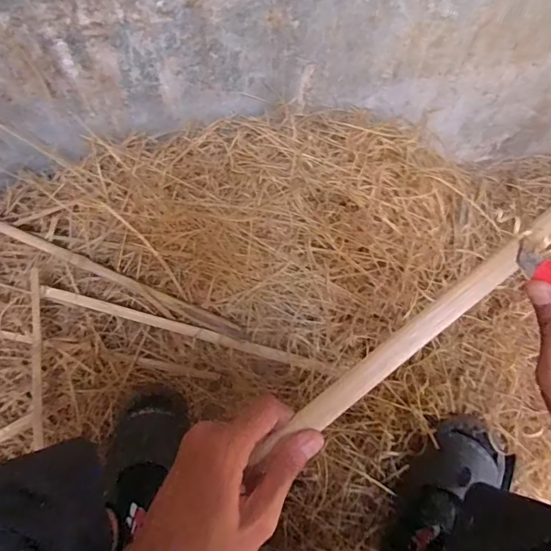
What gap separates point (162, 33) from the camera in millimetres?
702

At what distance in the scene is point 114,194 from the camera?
35.95 inches

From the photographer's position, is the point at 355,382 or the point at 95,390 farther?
the point at 95,390

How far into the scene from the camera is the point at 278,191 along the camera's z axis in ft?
2.888

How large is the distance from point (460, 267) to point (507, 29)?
1.492 ft

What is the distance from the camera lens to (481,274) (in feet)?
1.078

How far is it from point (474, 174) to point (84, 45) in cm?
88.2

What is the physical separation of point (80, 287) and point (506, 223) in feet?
3.015

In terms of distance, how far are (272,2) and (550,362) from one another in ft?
2.102

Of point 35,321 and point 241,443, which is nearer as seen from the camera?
point 241,443

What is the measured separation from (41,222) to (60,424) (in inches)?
15.49

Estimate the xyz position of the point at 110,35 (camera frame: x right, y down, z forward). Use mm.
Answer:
(-269, -390, 695)

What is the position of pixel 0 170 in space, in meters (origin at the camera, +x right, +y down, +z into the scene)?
(-0.575, -0.222, 0.919)

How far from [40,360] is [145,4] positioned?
64.3cm

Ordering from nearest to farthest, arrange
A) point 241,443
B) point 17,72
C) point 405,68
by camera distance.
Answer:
point 241,443
point 17,72
point 405,68

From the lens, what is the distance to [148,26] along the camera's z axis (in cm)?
68.8

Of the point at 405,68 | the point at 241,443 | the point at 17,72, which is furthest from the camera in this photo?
the point at 405,68

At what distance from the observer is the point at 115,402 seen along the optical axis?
865 millimetres

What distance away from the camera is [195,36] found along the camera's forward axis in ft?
2.357

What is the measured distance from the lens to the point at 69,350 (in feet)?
2.834

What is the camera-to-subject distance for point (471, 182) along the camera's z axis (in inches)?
40.96

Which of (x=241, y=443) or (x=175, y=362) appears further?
(x=175, y=362)

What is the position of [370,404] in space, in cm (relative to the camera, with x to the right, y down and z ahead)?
(16.8, 22.4, 84.7)
